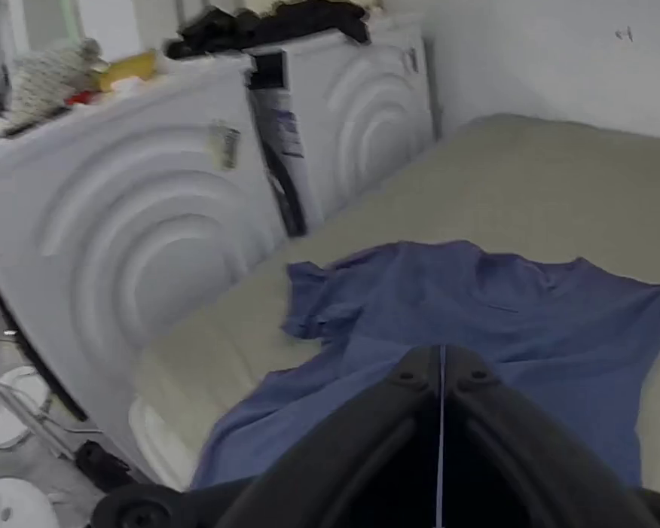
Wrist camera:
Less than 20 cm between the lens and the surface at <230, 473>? no
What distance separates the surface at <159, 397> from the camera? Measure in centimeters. 57.6 cm
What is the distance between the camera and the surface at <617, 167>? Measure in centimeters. 73.1 cm
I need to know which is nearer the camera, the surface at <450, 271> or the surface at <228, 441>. the surface at <228, 441>
